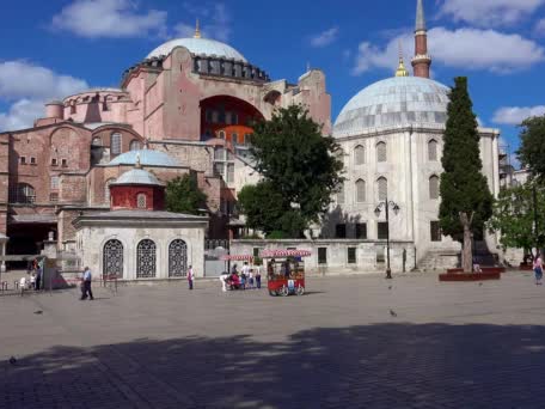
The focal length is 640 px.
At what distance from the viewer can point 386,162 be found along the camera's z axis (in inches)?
1747

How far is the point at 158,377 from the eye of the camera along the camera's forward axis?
7094 mm

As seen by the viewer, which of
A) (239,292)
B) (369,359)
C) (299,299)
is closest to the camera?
(369,359)

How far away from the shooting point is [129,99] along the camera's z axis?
212 ft

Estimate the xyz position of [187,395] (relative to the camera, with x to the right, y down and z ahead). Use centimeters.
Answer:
(-82, 184, 616)

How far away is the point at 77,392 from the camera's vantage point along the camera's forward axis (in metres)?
6.46

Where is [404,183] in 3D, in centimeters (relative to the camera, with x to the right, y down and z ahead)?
(899, -142, 4324)

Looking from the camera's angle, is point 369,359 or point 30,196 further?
point 30,196

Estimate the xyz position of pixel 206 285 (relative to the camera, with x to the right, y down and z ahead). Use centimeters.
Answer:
(-312, 380, 3007)

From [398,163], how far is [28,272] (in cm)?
2457

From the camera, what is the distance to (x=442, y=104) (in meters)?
46.8

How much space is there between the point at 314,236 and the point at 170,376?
4014 cm

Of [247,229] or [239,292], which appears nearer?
[239,292]

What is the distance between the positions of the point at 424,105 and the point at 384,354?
132 feet

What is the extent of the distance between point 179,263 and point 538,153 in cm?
2420

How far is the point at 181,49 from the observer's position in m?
55.9

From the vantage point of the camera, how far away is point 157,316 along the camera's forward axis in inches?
579

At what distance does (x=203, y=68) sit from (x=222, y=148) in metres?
11.7

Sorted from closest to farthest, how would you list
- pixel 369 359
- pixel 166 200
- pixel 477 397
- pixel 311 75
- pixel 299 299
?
pixel 477 397 → pixel 369 359 → pixel 299 299 → pixel 166 200 → pixel 311 75

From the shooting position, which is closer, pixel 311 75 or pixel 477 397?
pixel 477 397

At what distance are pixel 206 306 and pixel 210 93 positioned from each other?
43.3 m

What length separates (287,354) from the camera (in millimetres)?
8365

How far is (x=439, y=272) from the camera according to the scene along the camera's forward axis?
40.0 m
